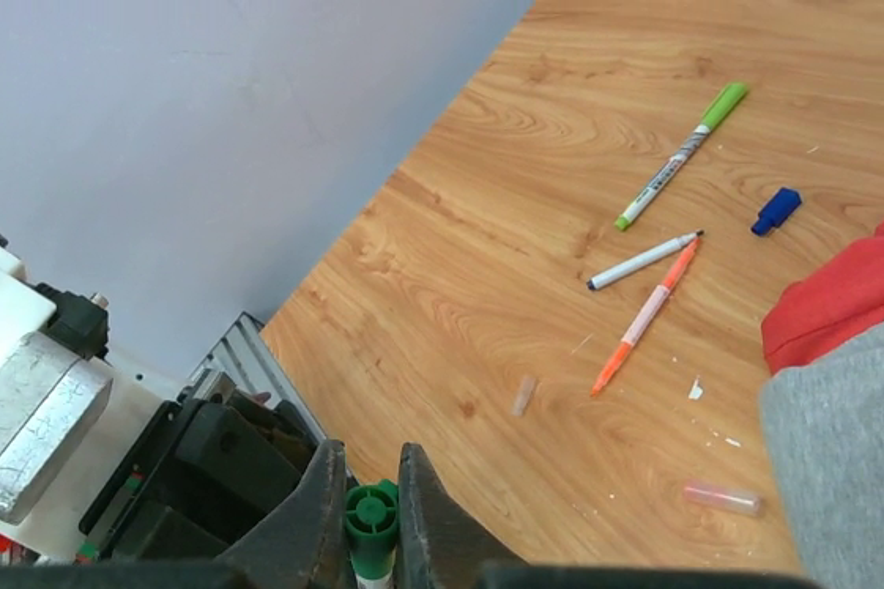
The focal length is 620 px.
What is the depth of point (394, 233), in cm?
69.1
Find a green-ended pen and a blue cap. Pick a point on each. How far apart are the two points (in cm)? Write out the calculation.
Green-ended pen: pixel (733, 93), depth ~ 46.9 cm
Blue cap: pixel (785, 200), depth ~ 40.1 cm
Offset in the image plane ~ 10.2 cm
Depth offset = 46.9 - 40.1 = 6.8 cm
Distance = sqrt(offset in the image plane**2 + depth offset**2) = sqrt(10.2**2 + 6.8**2) = 12.3 cm
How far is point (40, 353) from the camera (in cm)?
14.7
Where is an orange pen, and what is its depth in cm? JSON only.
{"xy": [662, 290], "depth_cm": 43.2}
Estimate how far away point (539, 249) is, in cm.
53.6
